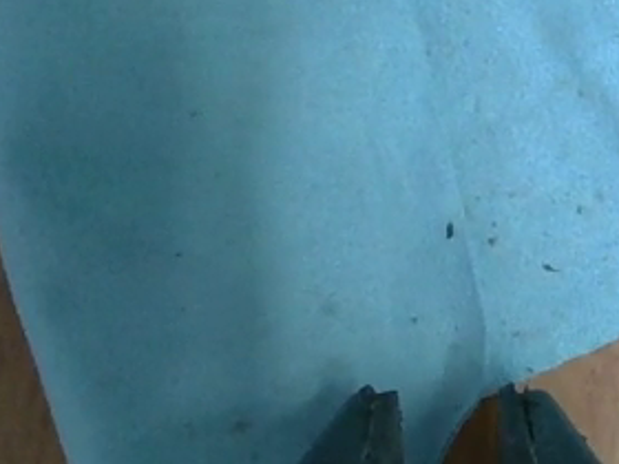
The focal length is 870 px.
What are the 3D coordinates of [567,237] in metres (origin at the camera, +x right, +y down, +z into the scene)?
(0.030, 0.001, 0.098)

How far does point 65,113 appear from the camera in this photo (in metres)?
0.105

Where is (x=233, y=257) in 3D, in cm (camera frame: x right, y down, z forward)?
(-0.8, 0.3, 10.3)

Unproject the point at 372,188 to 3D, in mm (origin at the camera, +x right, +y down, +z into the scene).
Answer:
(7, -5, 101)

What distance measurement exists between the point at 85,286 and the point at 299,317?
25 mm

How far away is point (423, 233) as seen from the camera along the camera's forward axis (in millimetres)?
100

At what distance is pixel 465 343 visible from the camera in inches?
3.94

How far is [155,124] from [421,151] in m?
0.031

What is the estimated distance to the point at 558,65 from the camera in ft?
0.321

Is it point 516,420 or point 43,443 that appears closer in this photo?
point 516,420

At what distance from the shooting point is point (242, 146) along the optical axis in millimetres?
102

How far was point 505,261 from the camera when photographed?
3.91 inches

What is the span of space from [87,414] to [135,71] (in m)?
0.040

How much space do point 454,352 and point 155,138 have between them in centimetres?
4.3

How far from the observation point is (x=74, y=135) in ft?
0.345

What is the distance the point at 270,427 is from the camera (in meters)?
0.104

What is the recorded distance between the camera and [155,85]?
0.339 feet

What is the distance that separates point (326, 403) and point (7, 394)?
0.124 ft
